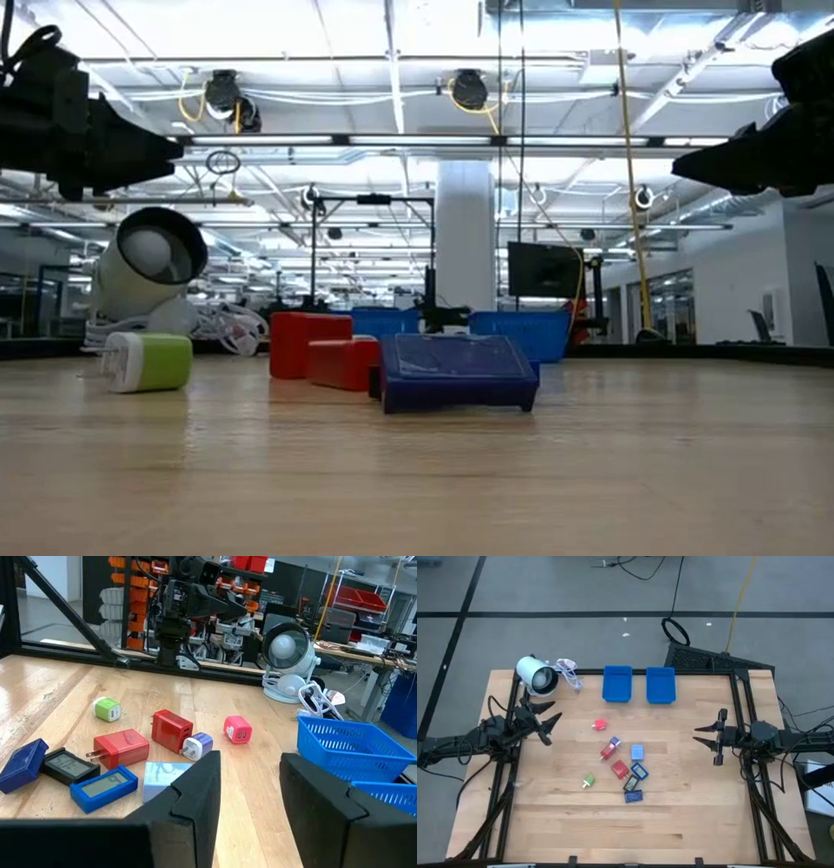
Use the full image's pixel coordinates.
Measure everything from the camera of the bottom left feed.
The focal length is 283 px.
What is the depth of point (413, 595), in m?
4.37
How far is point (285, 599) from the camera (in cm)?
411.0
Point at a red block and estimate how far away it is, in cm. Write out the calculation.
Pixel: (120, 747)
Opposite edges: (94, 755), (148, 742)
Size in the image = sqrt((148 - 94)**2 + (755 - 742)**2) = 56 px
True size ~ 6.8 cm
Depth = focal length * true size / size in the image = 283 * 6.8 / 56 = 34.4 cm
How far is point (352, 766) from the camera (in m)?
0.40
